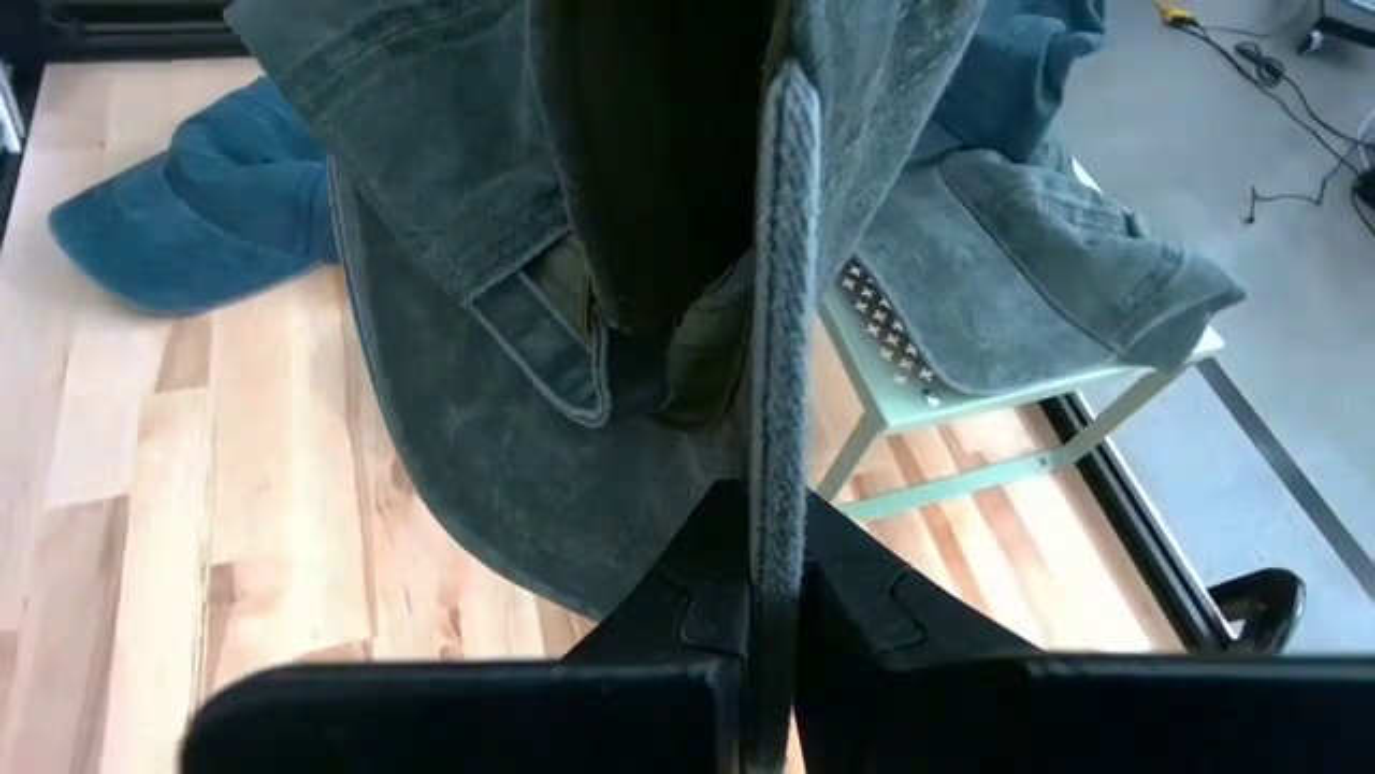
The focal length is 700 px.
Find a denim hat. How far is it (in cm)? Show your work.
Pixel: (198, 228)
Endpoints: (165, 153), (252, 294)
Apparent size = √((252 - 165)² + (294 - 153)²) = 166 px
Actual size ≈ 11.8 cm
Depth = focal length × actual size / apparent size = 700 × 11.8 / 166 = 49.8 cm
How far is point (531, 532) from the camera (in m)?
0.150
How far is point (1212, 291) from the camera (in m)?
0.357
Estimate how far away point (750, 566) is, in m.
0.076
